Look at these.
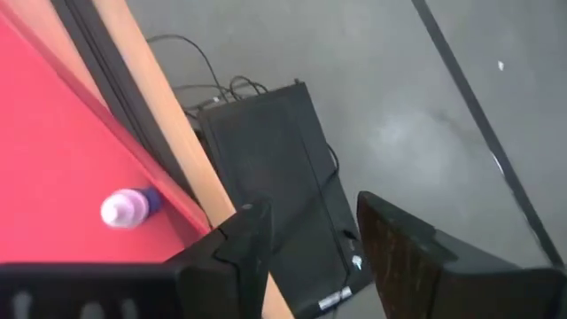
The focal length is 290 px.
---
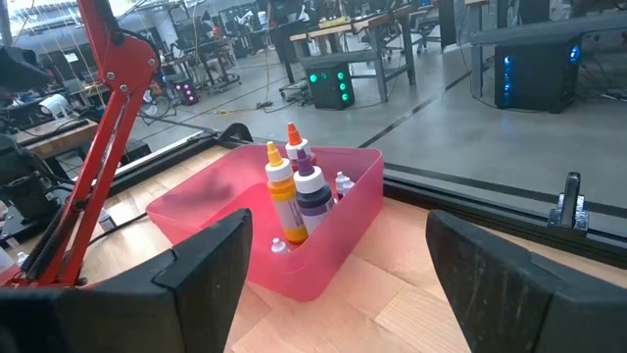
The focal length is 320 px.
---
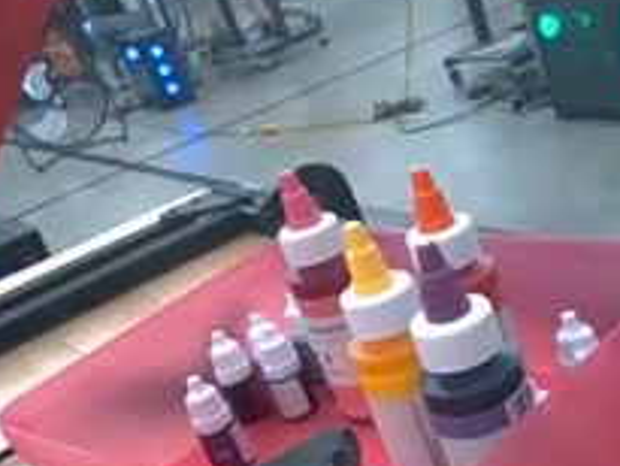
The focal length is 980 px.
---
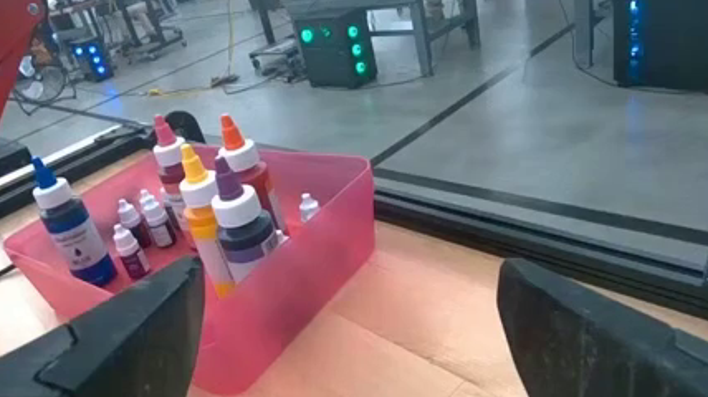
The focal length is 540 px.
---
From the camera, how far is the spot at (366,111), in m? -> That's 2.705 metres.
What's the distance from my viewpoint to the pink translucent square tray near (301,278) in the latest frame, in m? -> About 0.330 metres.
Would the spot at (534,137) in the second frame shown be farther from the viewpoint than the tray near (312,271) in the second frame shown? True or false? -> true
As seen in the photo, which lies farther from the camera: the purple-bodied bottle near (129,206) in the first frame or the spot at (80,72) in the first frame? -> I'd go with the spot at (80,72) in the first frame.
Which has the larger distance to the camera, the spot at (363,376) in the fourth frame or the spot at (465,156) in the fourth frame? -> The spot at (465,156) in the fourth frame is further.
